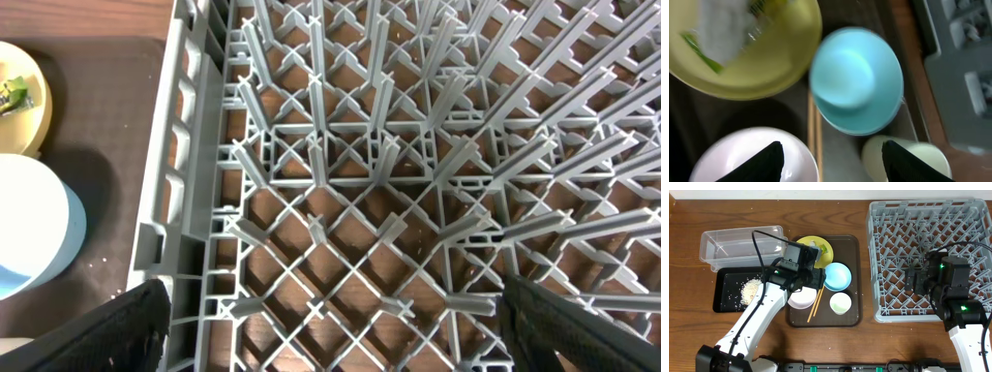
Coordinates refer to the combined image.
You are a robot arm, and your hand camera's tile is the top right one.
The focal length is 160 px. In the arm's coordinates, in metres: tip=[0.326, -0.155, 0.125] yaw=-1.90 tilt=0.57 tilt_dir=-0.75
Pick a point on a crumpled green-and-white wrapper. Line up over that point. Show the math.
Crumpled green-and-white wrapper: at (722, 33)
Going straight down, the gripper lands at: (806, 122)
Offset right in the picture ≈ -0.091 m
Offset up in the picture ≈ 0.096 m
Picture right, in the arm's axes = (cos(yaw), sin(yaw)) = (cos(-1.90), sin(-1.90)) = (-0.323, -0.946)
Picture up, in the arm's axes = (-sin(yaw), cos(yaw)) = (0.946, -0.323)
Move = offset right × picture right + offset up × picture up = -0.091 × (-0.323, -0.946) + 0.096 × (0.946, -0.323) = (0.120, 0.055) m
Target = tip + move = (0.326, -0.155) + (0.120, 0.055) = (0.446, -0.100) m
Distance to move = √(0.120² + 0.055²) = 0.132 m
Lined up already (within 0.02 m)? 0.132 ≥ 0.02, so no
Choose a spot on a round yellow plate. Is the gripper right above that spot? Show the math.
Round yellow plate: at (782, 62)
Going straight down, the gripper lands at: (806, 122)
Offset right in the picture ≈ -0.032 m
Offset up in the picture ≈ 0.078 m
Picture right, in the arm's axes = (cos(yaw), sin(yaw)) = (cos(-1.90), sin(-1.90)) = (-0.323, -0.946)
Picture up, in the arm's axes = (-sin(yaw), cos(yaw)) = (0.946, -0.323)
Move = offset right × picture right + offset up × picture up = -0.032 × (-0.323, -0.946) + 0.078 × (0.946, -0.323) = (0.084, 0.005) m
Target = tip + move = (0.326, -0.155) + (0.084, 0.005) = (0.410, -0.150) m
Distance to move = √(0.084² + 0.005²) = 0.084 m
Lined up (within 0.02 m)? 0.084 ≥ 0.02, so no
